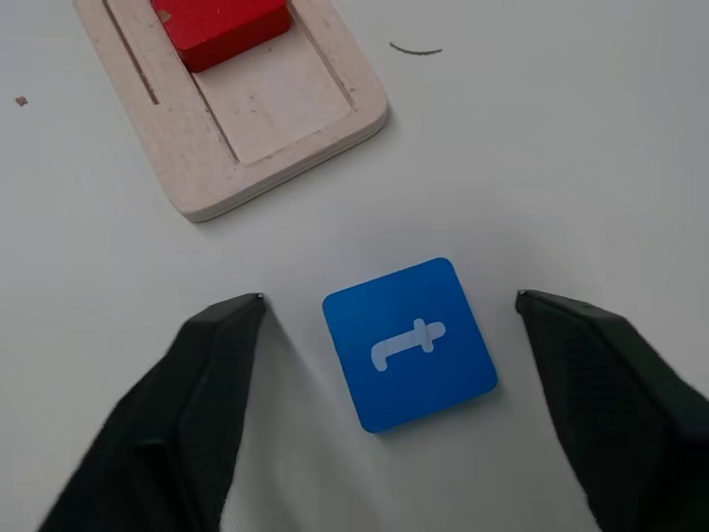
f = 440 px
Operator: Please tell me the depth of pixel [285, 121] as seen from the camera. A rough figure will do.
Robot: ~0.12 m
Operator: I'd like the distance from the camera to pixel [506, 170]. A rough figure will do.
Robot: ~0.12 m
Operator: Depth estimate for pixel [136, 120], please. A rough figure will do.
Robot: ~0.11 m
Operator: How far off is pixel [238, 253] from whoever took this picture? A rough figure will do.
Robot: ~0.11 m
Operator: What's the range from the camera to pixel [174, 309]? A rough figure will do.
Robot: ~0.11 m
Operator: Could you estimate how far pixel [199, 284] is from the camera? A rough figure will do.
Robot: ~0.11 m
